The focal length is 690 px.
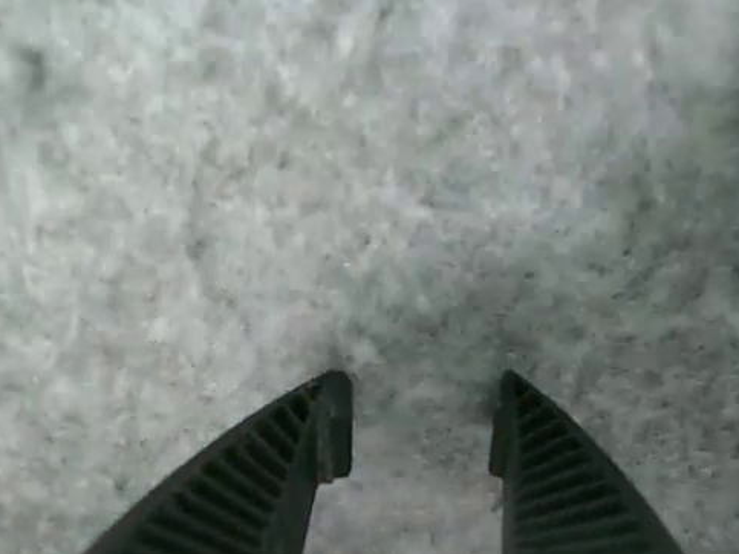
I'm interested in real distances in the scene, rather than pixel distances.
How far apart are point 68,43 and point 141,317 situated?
0.140 feet

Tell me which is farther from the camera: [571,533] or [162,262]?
[162,262]

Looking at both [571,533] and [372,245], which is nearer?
[571,533]

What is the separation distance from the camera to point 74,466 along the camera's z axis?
12.5 cm

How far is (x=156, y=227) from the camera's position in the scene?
0.110m

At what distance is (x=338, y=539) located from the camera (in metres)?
0.131

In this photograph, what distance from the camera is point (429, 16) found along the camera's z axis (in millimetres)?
98

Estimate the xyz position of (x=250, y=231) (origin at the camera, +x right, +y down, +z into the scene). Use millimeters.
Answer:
(-19, -7, 110)

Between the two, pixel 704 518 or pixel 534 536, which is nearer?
pixel 534 536

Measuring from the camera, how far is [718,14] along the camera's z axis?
97mm

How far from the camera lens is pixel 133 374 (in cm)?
11.9

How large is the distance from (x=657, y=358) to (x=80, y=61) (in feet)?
0.335

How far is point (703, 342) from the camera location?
115mm

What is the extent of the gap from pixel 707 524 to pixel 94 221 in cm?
12.2

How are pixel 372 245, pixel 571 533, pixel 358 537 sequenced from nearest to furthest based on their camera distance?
pixel 571 533 → pixel 372 245 → pixel 358 537

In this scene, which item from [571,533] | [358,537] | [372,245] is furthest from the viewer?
[358,537]

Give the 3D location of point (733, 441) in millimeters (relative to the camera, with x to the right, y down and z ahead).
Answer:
(66, 30, 122)

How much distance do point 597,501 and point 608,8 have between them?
2.70 inches

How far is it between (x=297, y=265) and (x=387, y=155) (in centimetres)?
2.3

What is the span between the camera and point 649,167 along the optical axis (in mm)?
105

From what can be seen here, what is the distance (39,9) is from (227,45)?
0.026m

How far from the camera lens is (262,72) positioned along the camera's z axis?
0.332ft

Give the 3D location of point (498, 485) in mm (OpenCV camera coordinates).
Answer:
(24, 39, 126)
